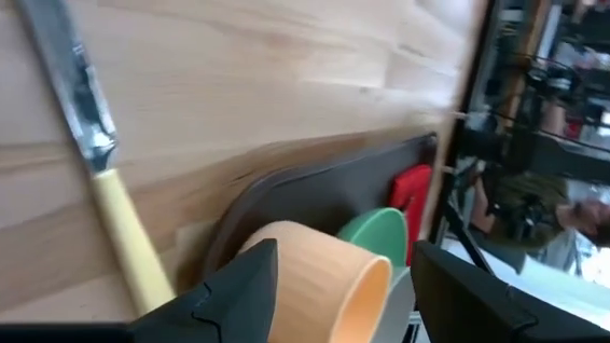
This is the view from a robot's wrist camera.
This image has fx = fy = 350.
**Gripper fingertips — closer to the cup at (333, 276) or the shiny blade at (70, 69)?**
cup

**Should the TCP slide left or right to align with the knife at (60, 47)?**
left

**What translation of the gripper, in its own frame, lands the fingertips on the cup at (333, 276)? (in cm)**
left: 0.1, down: 5.6 and forward: 7.7

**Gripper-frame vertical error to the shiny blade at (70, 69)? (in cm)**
up: 5.6

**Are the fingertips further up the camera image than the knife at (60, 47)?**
no

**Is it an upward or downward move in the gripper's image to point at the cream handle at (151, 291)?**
down

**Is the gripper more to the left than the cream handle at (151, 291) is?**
no

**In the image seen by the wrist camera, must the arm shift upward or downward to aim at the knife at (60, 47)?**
up

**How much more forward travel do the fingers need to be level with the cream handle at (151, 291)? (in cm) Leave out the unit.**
5.6

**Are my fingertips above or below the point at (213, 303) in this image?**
above

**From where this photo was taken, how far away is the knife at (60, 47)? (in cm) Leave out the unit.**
12.9

